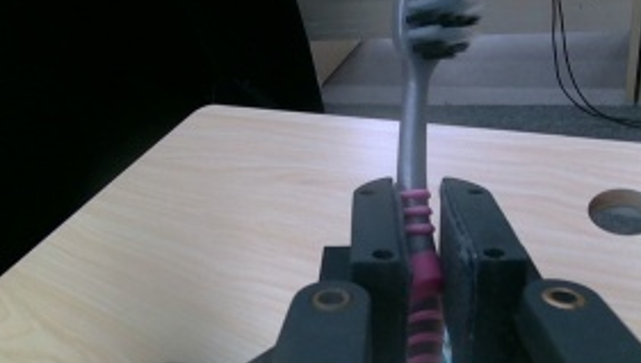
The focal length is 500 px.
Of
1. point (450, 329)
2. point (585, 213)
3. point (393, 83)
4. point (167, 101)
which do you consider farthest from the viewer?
point (393, 83)

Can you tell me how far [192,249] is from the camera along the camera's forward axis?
481 mm

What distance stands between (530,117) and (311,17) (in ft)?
2.714

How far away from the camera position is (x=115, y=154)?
3.776ft

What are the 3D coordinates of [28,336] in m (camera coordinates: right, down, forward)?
(-0.257, 0.138, 0.465)

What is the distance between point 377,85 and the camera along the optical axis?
2.015 meters

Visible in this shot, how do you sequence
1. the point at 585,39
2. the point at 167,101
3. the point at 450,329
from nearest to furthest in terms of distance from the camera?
1. the point at 450,329
2. the point at 167,101
3. the point at 585,39

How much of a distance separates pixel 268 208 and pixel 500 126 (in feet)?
3.982

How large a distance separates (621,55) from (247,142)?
1.334 m

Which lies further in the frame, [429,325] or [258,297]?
[258,297]

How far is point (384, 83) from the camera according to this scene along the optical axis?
2.007 m

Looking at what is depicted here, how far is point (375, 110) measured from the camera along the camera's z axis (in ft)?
6.186

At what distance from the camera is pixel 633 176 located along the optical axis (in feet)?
1.217

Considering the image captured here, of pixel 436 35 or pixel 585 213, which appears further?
pixel 585 213

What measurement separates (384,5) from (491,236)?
1651mm

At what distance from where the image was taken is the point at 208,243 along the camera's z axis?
0.481 metres

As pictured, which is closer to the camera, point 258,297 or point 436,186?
point 258,297

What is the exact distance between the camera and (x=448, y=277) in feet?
0.283

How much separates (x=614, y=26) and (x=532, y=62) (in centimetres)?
29.6

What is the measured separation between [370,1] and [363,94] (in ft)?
1.468

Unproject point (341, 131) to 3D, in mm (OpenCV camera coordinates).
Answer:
(25, -56, 556)

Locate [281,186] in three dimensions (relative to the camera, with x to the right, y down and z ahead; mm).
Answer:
(-38, 5, 513)

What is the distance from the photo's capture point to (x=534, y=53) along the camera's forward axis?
1.526 meters
